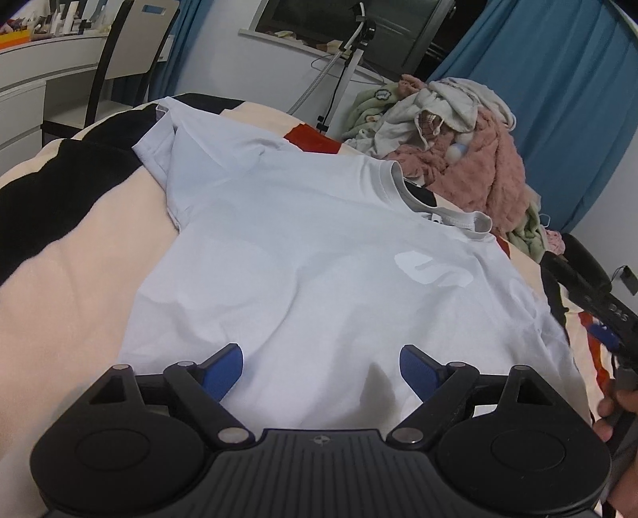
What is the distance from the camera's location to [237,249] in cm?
22.5

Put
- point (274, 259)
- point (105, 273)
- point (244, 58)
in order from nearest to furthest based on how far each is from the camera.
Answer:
point (105, 273), point (274, 259), point (244, 58)

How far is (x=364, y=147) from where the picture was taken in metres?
1.11

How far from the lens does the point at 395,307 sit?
25.1 cm

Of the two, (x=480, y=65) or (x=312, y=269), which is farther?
(x=480, y=65)

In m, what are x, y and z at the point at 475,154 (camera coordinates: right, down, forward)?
(0.567, -0.449, 0.920)

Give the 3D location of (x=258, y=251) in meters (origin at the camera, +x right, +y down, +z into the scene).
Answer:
(-0.052, -0.020, 0.236)

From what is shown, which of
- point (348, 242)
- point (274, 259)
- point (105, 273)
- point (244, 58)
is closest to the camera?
point (105, 273)

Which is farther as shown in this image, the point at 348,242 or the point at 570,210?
the point at 570,210

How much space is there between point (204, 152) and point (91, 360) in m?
0.26

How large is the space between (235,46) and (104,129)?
5.106 ft

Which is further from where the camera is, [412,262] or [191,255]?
[412,262]

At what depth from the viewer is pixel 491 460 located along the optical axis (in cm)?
4.6

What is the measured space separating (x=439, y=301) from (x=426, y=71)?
166.6 cm

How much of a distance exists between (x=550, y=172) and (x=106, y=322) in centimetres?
209.4

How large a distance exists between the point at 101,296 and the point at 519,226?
145.9 centimetres

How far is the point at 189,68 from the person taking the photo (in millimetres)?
1320

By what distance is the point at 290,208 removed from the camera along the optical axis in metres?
0.30

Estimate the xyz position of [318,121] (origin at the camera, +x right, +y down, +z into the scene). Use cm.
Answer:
(-2.2, -77.7, 135.0)

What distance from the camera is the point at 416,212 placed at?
446mm

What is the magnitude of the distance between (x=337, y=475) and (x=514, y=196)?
1.29 metres

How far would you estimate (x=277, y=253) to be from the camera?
0.25m

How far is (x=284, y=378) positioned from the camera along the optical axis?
17.2 cm
